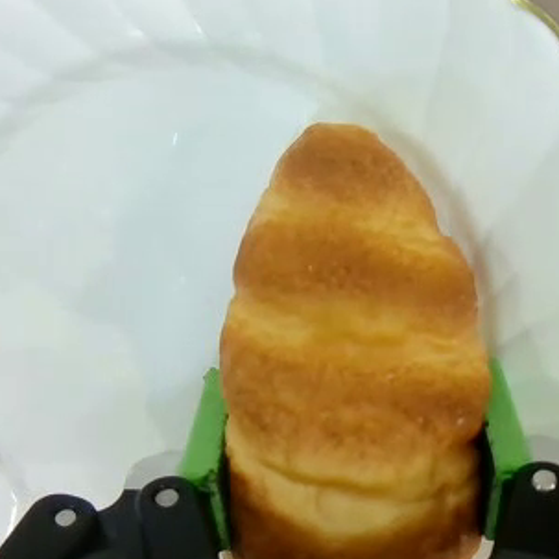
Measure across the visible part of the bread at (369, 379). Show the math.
Physical size ≈ 4.9 cm
Edge pixels: (220, 379), (491, 379)
Size in the image = 491 - 220 = 271 px
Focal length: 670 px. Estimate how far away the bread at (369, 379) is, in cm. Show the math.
Distance from the camera = focal length · physical size / size in the image = 670 · 4.9 / 271 = 12.1 cm
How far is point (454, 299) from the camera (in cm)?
11.8
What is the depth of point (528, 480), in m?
0.099
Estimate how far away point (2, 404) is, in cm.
16.7
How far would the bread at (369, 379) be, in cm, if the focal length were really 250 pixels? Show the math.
Distance from the camera = focal length · physical size / size in the image = 250 · 4.9 / 271 = 4.5 cm
